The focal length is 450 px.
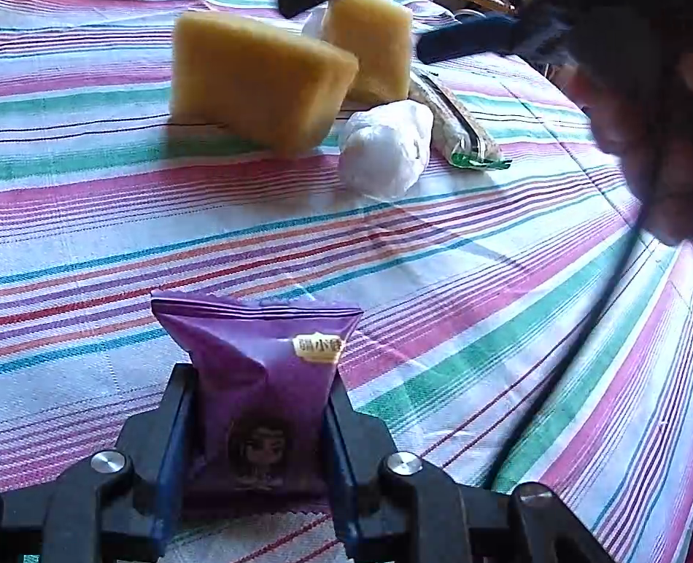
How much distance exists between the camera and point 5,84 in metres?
0.15

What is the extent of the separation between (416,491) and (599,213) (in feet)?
1.22

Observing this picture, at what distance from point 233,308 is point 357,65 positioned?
13.5 cm

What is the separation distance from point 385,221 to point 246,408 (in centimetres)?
13.4

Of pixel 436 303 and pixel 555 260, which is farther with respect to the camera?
pixel 555 260

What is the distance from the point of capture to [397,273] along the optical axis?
19.0 cm

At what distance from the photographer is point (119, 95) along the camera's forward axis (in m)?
0.18

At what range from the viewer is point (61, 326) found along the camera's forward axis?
0.366ft

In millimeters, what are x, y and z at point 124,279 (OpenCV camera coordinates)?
(-71, 0, 131)

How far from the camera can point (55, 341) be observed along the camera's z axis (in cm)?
10.8

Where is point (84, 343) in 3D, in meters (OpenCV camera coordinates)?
(-0.074, 0.019, 0.113)

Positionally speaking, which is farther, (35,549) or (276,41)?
(276,41)

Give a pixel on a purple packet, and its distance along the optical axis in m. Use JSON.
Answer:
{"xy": [261, 392], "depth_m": 0.093}

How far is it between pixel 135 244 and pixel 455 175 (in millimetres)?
195

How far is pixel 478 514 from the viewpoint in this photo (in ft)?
0.23

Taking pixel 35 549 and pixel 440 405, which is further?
pixel 440 405

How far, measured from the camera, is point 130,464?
68mm

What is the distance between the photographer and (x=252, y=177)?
18.8 cm
